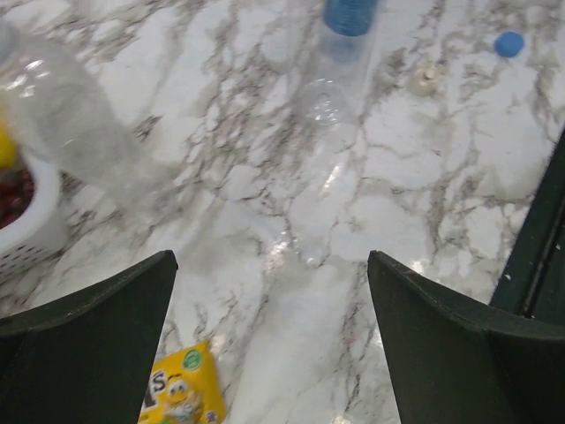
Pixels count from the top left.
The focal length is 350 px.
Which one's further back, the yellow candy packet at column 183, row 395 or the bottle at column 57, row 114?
the yellow candy packet
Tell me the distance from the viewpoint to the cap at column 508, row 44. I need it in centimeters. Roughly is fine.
43 centimeters
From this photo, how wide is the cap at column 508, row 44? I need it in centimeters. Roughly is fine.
3 centimeters
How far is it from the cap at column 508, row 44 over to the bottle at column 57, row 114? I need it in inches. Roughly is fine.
20 inches
